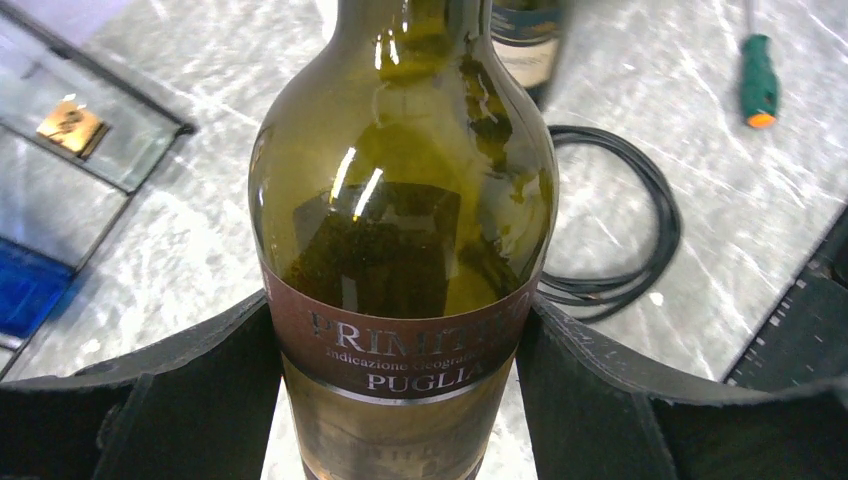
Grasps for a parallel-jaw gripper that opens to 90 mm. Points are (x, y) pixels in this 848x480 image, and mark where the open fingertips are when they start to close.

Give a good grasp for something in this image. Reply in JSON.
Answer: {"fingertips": [[719, 125], [779, 58]]}

